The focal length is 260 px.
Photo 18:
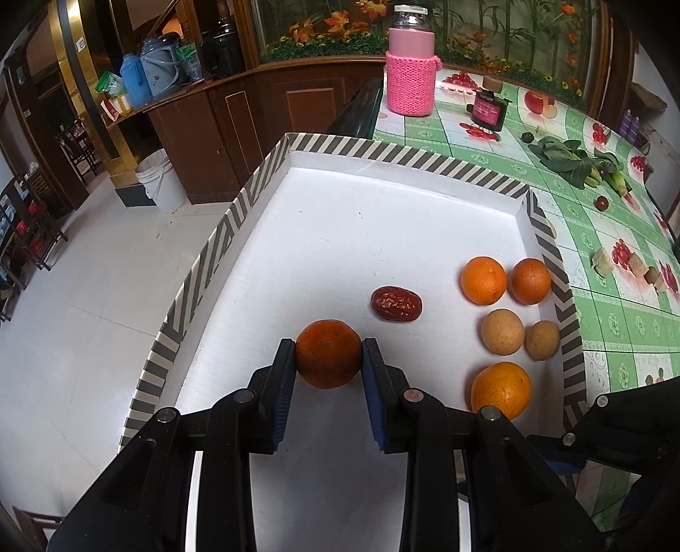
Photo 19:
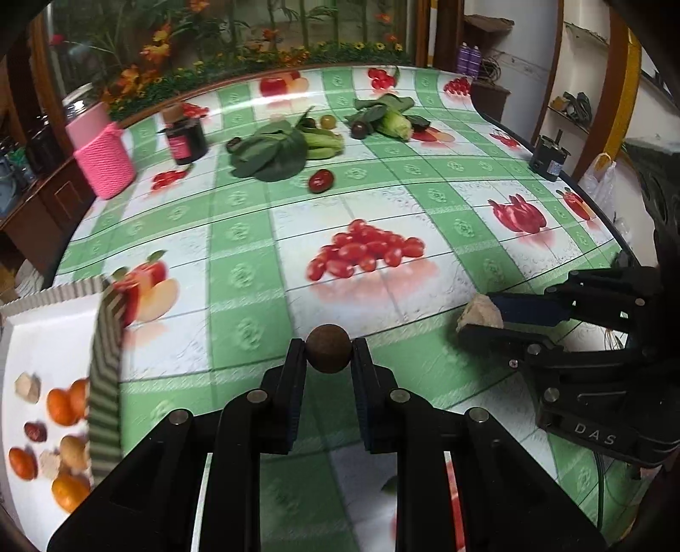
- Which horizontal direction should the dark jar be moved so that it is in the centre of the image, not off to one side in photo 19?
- Right
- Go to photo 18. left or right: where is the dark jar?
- Right
